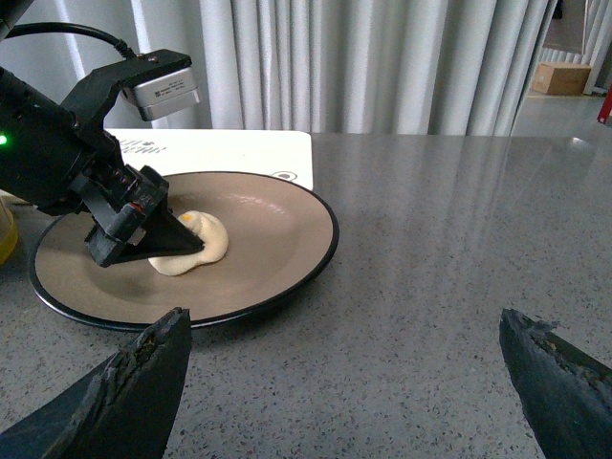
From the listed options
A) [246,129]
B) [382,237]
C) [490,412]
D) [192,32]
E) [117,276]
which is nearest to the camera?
[490,412]

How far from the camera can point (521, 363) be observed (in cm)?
9.0

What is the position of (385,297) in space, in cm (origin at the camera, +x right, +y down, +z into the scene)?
(6.3, 5.0, 30.2)

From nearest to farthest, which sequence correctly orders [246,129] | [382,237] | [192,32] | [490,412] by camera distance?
[490,412] → [382,237] → [192,32] → [246,129]

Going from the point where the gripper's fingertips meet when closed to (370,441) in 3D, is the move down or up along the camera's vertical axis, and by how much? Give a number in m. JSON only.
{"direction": "down", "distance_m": 0.086}

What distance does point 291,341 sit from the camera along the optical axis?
10.18 inches

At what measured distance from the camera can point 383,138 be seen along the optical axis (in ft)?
2.30

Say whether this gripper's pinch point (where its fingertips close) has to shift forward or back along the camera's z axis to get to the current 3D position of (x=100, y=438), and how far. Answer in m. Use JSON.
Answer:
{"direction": "back", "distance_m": 0.036}

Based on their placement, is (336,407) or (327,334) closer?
(336,407)

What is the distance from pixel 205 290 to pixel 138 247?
5.8cm

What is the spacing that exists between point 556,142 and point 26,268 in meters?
0.80

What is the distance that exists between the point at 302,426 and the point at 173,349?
0.14 meters

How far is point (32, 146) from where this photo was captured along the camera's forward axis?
21.0cm

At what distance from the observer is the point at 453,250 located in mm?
365

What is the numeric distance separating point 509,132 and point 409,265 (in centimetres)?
52.3

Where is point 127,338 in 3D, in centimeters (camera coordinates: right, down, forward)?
(-12.2, 7.1, 25.9)

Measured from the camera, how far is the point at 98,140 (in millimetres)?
232

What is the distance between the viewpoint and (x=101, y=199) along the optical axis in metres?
0.24

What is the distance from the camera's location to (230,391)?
0.22 m

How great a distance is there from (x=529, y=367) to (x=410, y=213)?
355mm

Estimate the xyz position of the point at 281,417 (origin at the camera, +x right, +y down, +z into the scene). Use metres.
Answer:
(-0.014, 0.102, 0.210)

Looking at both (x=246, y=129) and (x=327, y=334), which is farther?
(x=246, y=129)

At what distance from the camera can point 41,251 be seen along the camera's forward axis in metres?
0.26

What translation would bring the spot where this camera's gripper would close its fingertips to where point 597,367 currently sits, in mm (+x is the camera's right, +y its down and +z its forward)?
(50, 4, -25)

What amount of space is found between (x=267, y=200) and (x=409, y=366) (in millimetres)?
197

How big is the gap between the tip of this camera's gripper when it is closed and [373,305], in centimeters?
20.0

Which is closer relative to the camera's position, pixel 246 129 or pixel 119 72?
pixel 119 72
